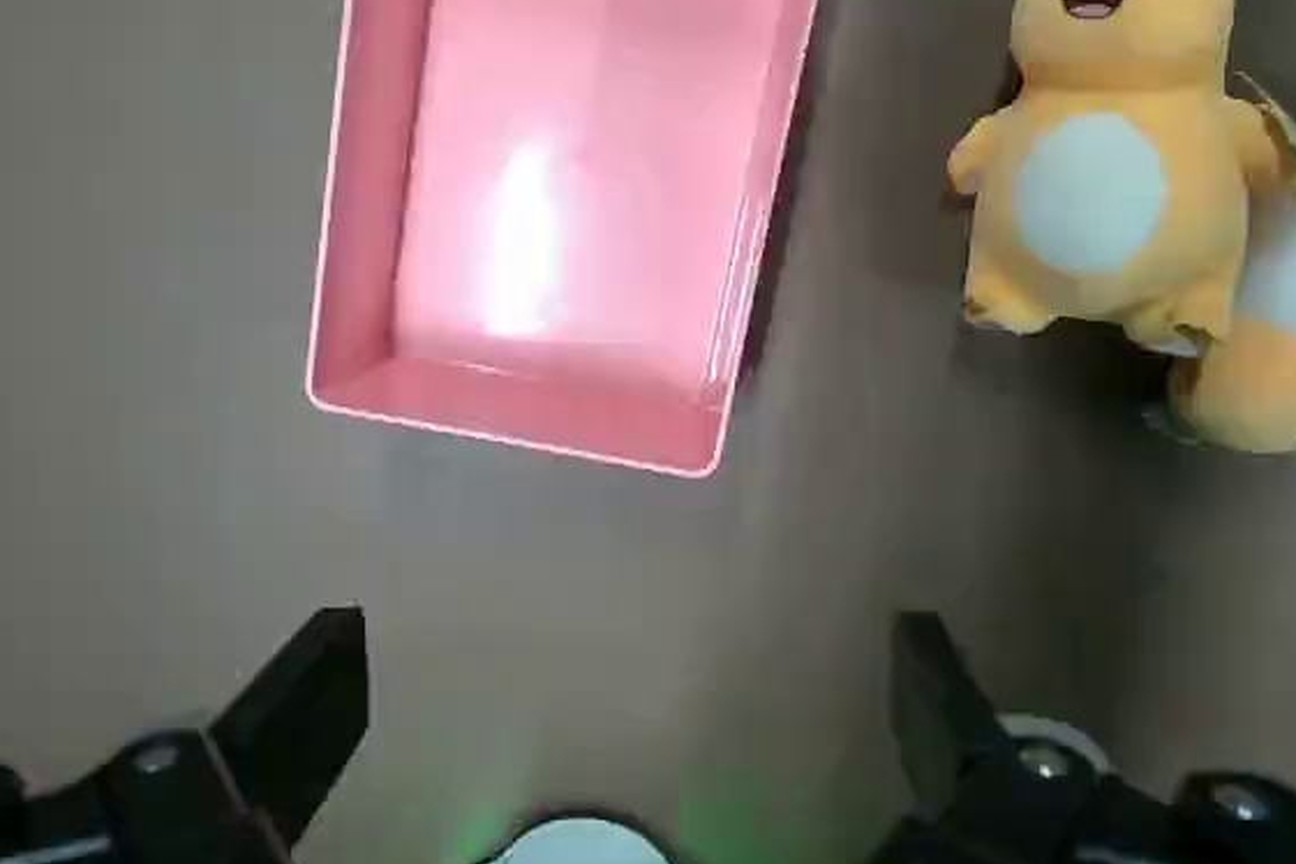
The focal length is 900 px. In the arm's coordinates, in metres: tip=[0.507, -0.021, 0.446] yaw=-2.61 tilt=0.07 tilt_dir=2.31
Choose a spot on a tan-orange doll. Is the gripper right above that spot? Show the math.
Tan-orange doll: at (1112, 176)
Where the gripper would land: (671, 276)
Error right in the image ≈ 0.231 m
Error up in the image ≈ 0.067 m
Image right, in the arm's axes = (cos(yaw), sin(yaw)) = (cos(-2.61), sin(-2.61)) = (-0.862, -0.507)
Image up, in the arm's axes = (-sin(yaw), cos(yaw)) = (0.507, -0.862)
Move = error right × image right + error up × image up = 0.231 × (-0.862, -0.507) + 0.067 × (0.507, -0.862) = (-0.165, -0.175) m
New position = tip + move = (0.507, -0.021) + (-0.165, -0.175) = (0.342, -0.196) m
Distance to move = √((-0.165)² + (-0.175)²) = 0.241 m
Lined up (within 0.02 m)? 0.241 ≥ 0.02, so no
